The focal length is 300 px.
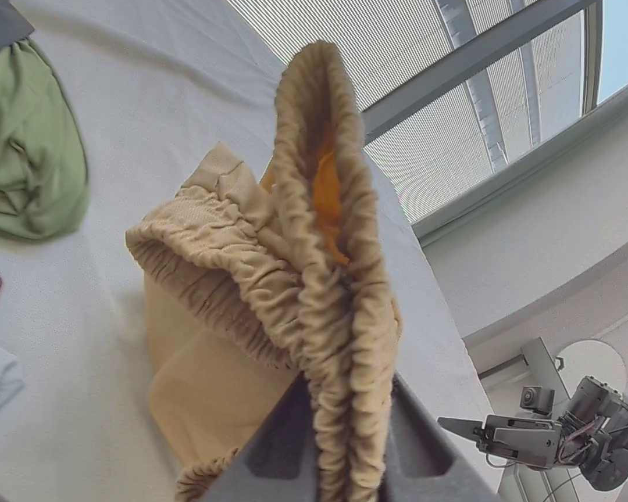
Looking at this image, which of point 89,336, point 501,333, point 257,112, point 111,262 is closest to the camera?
point 89,336

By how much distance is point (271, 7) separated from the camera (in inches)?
35.13

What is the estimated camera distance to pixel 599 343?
177.5 centimetres

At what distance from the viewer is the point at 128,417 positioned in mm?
164

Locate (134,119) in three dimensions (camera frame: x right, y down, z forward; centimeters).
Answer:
(-18.8, -12.8, 26.7)

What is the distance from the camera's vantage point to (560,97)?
1464 mm

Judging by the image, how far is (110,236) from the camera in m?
0.208

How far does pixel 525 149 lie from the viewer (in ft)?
5.885

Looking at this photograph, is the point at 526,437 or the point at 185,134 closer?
the point at 526,437

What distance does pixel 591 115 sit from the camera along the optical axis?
146.6cm

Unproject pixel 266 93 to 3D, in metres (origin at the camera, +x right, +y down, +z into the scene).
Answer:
(-0.117, -0.361, 0.635)

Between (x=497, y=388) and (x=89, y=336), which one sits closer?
(x=89, y=336)

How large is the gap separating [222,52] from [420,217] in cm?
189.2

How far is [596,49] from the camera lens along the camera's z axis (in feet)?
3.738

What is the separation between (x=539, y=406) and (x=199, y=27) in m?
0.838

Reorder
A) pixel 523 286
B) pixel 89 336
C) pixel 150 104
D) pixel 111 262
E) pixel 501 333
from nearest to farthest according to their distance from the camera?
1. pixel 89 336
2. pixel 111 262
3. pixel 150 104
4. pixel 523 286
5. pixel 501 333

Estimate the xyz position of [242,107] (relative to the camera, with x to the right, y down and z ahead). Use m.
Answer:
(-0.131, -0.251, 0.494)

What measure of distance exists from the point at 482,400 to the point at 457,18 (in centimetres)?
160.5

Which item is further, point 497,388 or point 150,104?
point 497,388

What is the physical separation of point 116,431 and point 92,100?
0.273 metres

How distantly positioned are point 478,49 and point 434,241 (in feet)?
4.539

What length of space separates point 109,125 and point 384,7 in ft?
4.038

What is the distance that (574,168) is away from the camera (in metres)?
1.635
